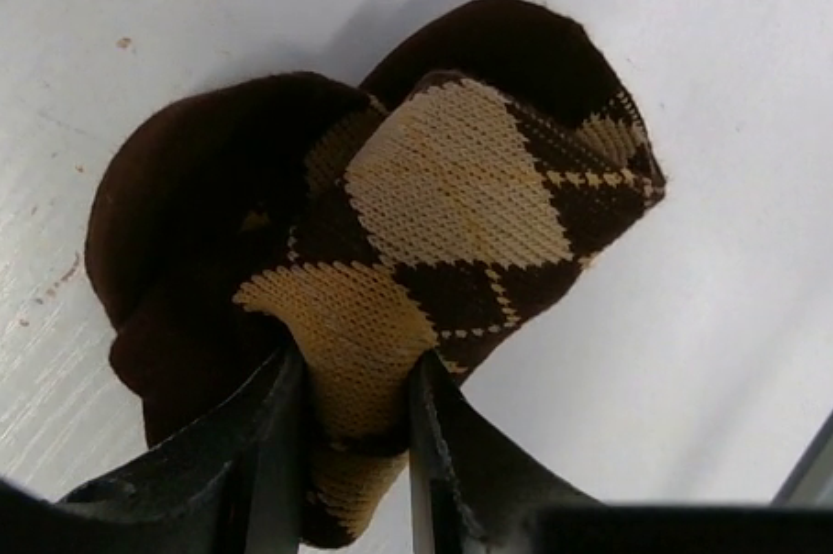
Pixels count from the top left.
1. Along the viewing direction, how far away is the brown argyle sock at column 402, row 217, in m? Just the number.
0.124
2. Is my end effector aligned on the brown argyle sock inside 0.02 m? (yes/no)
No
